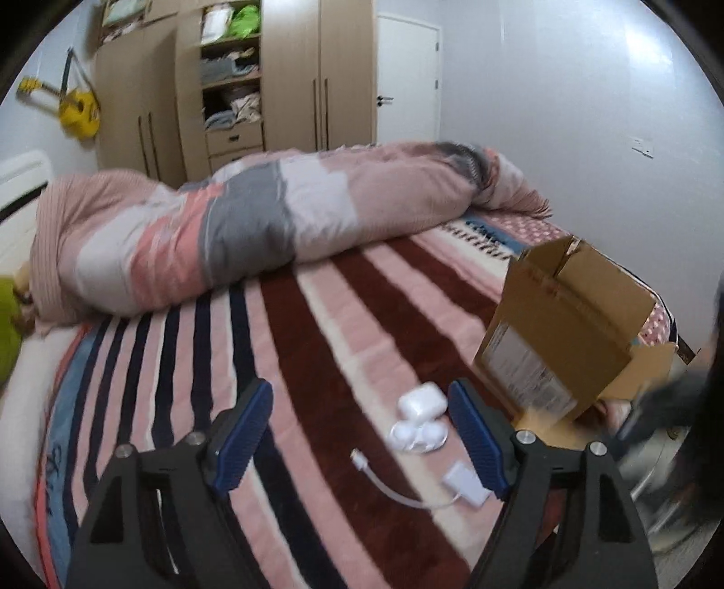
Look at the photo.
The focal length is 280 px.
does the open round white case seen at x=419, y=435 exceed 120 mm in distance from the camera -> yes
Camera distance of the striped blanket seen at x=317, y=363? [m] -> 0.351 m
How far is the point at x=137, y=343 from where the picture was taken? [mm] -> 387 mm
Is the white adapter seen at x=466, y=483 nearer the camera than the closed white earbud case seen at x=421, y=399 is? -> yes
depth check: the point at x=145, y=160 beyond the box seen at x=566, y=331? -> yes
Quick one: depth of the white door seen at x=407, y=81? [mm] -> 2089 mm
